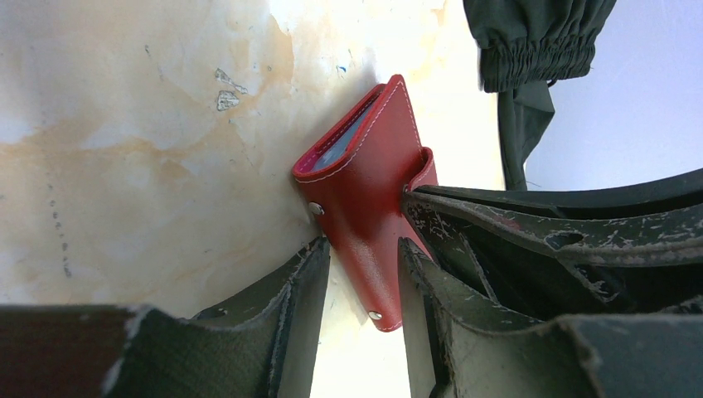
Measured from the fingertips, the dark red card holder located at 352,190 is 1 inch away.
